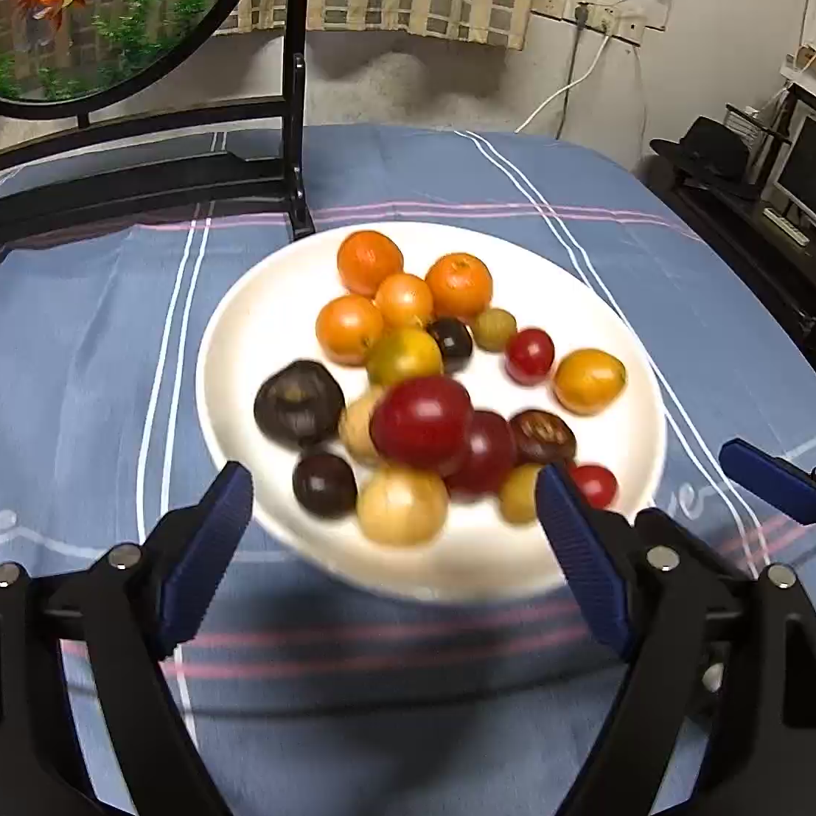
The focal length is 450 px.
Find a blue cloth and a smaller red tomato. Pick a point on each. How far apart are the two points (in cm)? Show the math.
Blue cloth: at (17, 436), depth ≈ 19.3 cm
Smaller red tomato: at (529, 352), depth ≈ 24.7 cm
Offset in the image plane ≈ 29.9 cm
Depth offset = 24.7 - 19.3 = 5.4 cm
Straight-line distance = √(offset in the image plane² + depth offset²) = √(29.9² + 5.4²) = 30.4 cm
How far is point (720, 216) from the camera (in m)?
0.88
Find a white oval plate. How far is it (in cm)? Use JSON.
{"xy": [263, 326], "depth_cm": 25.6}
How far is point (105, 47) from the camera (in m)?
0.23
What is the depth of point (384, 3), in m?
0.71
